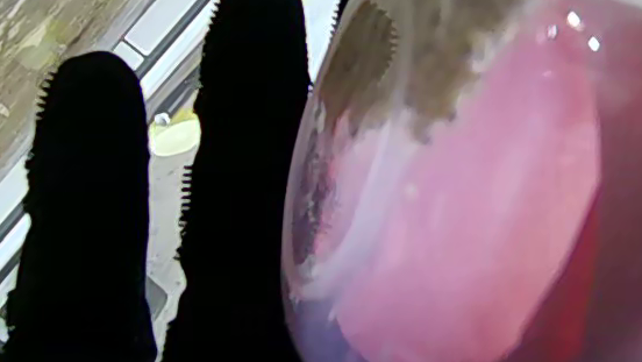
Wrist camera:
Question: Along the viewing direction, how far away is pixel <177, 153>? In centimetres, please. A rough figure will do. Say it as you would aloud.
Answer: fifty-six centimetres

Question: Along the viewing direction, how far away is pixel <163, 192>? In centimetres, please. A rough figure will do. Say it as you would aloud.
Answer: fifty-six centimetres

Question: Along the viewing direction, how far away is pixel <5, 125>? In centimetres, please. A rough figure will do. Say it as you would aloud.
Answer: thirty-seven centimetres

